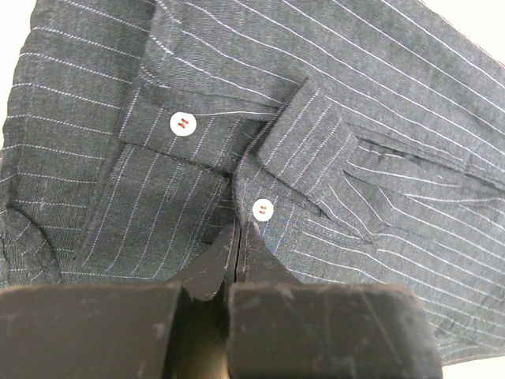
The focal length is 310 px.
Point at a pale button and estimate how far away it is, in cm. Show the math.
Location: (183, 122)
Edge pixels: (170, 124), (196, 124)
Apparent span = 196 - 170 = 26 px
Real span ≈ 1.2 cm
Depth = focal length × real span / apparent span = 310 × 1.2 / 26 = 14.3 cm
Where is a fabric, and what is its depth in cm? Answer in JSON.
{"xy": [349, 112], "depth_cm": 17.0}
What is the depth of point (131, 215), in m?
0.14
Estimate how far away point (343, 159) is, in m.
0.17
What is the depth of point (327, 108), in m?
0.16
